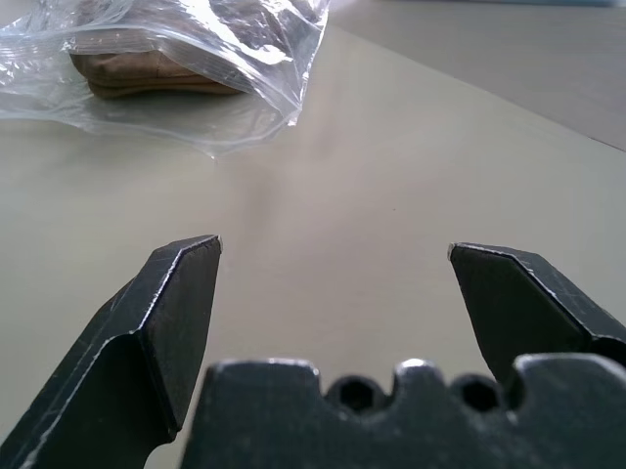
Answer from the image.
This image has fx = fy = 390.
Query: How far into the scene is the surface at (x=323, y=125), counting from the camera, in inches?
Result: 10.2 inches
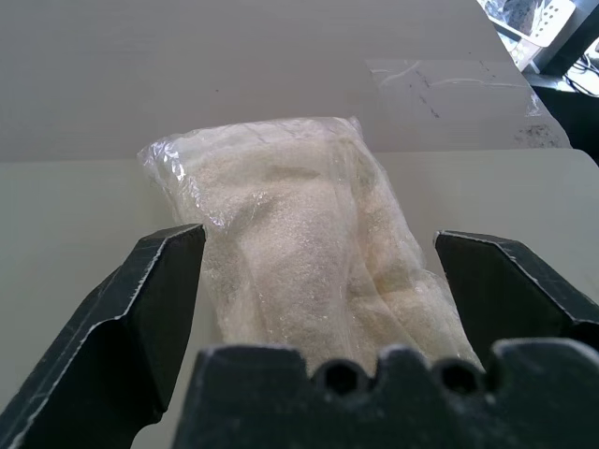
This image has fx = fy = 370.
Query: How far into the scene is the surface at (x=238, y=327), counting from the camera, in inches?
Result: 4.3 inches
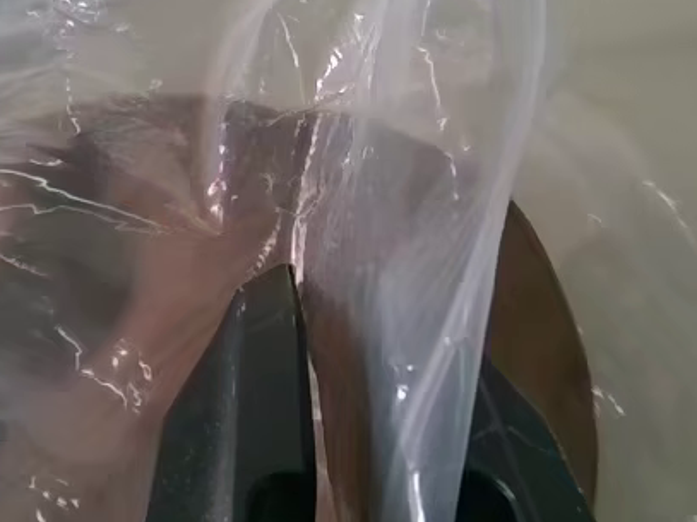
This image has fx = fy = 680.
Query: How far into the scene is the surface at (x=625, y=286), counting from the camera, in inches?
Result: 6.2 inches
